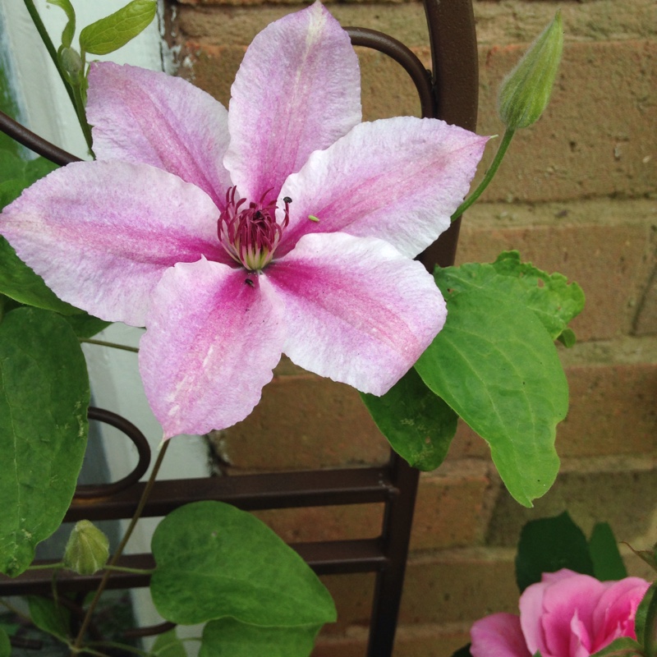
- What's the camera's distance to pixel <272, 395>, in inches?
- 22.5 in.
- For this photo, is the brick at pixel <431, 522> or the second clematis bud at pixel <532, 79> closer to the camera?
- The second clematis bud.
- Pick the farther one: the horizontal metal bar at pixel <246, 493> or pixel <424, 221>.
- The horizontal metal bar at pixel <246, 493>.
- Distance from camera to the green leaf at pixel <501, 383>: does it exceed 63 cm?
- No.
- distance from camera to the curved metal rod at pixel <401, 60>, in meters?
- 0.366 m.
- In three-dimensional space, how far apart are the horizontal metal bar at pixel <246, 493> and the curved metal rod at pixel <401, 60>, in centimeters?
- 23.5 cm.
